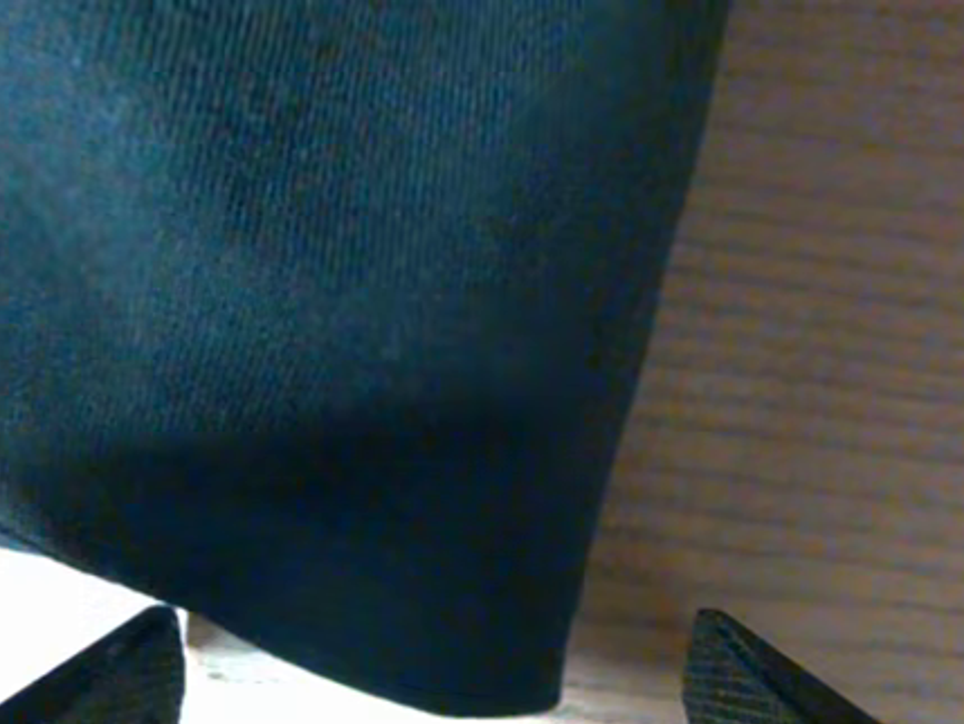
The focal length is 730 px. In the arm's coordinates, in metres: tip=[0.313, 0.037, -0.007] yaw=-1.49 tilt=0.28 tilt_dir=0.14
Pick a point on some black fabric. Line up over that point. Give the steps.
Black fabric: pixel (194, 266)
Where the gripper would land: (432, 658)
Offset right in the image ≈ -0.028 m
Offset up in the image ≈ 0.051 m
Image right, in the arm's axes = (cos(yaw), sin(yaw)) = (cos(-1.49), sin(-1.49)) = (0.081, -0.997)
Image up, in the arm's axes = (-sin(yaw), cos(yaw)) = (0.997, 0.081)
Move = offset right × image right + offset up × image up = -0.028 × (0.081, -0.997) + 0.051 × (0.997, 0.081) = (0.049, 0.032) m
Goal = tip + move = (0.313, 0.037) + (0.049, 0.032) = (0.362, 0.069) m
Length of the move = √(0.049² + 0.032²) = 0.059 m
Lined up before the move (within 0.02 m)? 0.059 ≥ 0.02, so no
